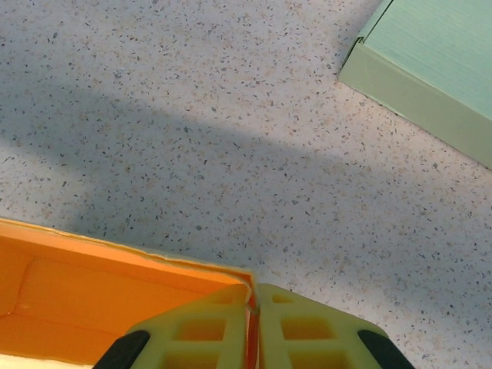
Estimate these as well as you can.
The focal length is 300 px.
Query: Please say whether the pale green box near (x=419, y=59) lies to the right of the robot's hand. Return a boolean.
Result: true
Query: What forward advance puts the fingertips level with the pale green box (inches)?
Result: 5.8
Query: Does the hand have to go higher or lower in its camera image to point at the pale green box?
Result: up
